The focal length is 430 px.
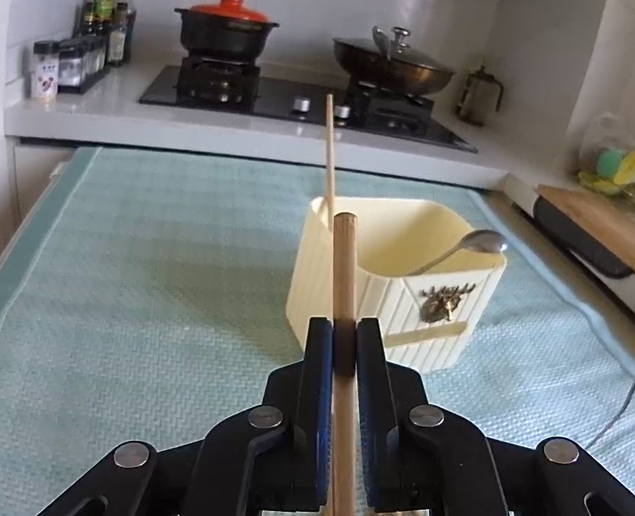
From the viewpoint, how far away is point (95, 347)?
34.4cm

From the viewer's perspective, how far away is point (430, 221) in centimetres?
45.1

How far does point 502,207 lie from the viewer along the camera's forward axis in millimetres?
865

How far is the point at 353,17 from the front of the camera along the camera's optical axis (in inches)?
46.30

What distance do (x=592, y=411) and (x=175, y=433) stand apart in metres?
0.422

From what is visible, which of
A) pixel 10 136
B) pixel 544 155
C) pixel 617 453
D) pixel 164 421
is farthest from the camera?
pixel 544 155

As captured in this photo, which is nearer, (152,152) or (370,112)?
(152,152)

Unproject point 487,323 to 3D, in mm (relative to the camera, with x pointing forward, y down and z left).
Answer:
(496, 83, -205)

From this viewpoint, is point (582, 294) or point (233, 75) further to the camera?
point (233, 75)

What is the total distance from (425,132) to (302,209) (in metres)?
0.522

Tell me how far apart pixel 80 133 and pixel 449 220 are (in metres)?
0.625

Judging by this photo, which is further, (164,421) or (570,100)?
(570,100)

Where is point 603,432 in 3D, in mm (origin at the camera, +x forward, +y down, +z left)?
(363, 194, -298)

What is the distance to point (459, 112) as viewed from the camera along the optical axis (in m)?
1.310

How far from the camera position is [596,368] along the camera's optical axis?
45.8 cm

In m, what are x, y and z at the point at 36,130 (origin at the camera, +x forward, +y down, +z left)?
(0.640, -0.216, 0.509)

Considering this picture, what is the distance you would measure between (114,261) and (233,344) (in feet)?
0.573

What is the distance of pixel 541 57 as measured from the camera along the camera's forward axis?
1036 mm

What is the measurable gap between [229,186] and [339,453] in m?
0.586

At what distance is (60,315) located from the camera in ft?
1.179

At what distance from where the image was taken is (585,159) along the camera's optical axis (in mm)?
960

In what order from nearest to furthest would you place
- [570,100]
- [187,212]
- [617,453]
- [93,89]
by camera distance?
[617,453] < [187,212] < [93,89] < [570,100]

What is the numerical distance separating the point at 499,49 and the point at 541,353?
1143 millimetres
